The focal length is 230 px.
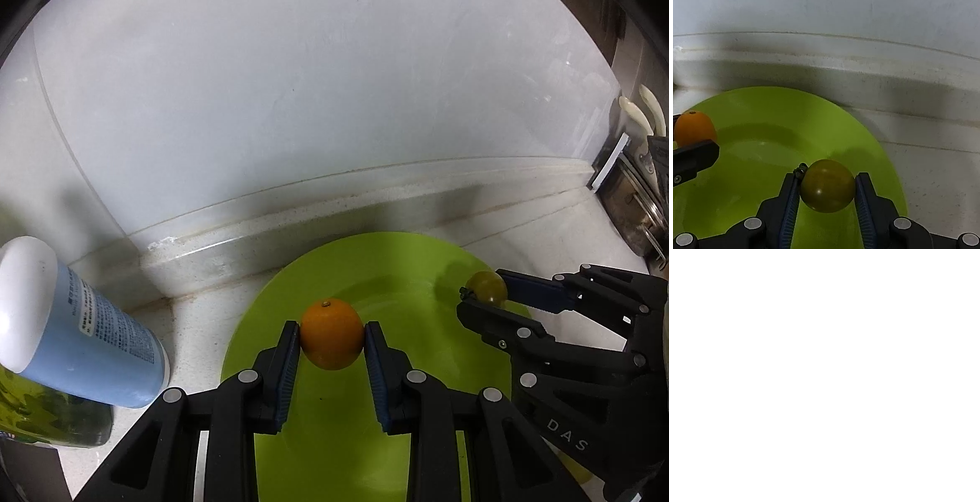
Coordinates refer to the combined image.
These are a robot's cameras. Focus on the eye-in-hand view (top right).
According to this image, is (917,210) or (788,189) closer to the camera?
(788,189)

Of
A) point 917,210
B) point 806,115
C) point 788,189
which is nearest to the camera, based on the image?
point 788,189

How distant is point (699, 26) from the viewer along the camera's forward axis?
171 millimetres

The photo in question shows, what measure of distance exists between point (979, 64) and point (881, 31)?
0.08m

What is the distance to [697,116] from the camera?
0.14m

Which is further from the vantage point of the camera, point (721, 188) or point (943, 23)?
point (721, 188)

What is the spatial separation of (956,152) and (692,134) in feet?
0.66

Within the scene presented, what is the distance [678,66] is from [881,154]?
0.21 meters

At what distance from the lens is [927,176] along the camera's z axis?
166 mm

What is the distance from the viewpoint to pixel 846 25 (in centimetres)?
15.3

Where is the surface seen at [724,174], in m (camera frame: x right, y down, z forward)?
(-0.081, 0.040, 0.169)

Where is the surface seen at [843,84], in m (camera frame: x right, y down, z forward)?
(0.013, -0.032, 0.182)

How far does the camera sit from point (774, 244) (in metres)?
0.07

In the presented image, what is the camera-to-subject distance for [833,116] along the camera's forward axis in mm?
175

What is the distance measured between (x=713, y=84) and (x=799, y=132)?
11.0 centimetres

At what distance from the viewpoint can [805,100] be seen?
7.23 inches

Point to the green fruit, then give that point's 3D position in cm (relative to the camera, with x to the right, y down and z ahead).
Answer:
(828, 185), at (0.1, 2.9, 10.7)

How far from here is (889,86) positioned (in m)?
0.17
